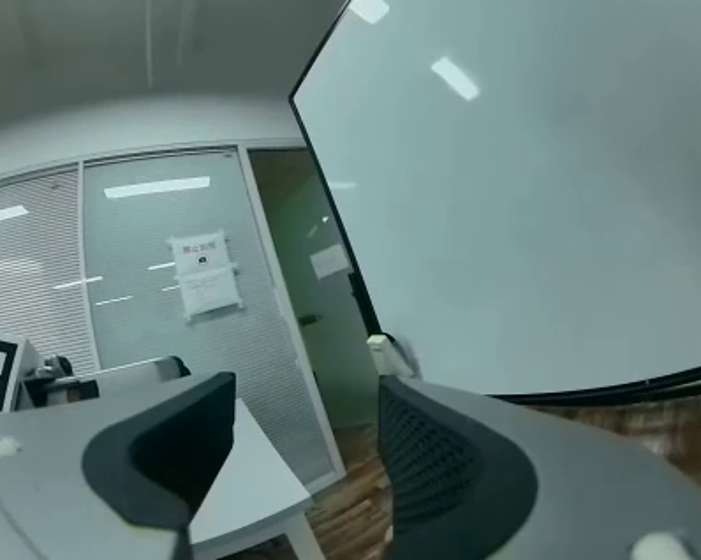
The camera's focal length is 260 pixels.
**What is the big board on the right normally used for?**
Writing and drawing with markers

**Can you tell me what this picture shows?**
A gripper's two dark-padded fingers reach into an office-like room with a large whiteboard, glass partitions with blinds, a white table and a wood-look floor.

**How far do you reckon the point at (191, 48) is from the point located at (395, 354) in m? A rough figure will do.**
2.7 m

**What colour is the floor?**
Brown

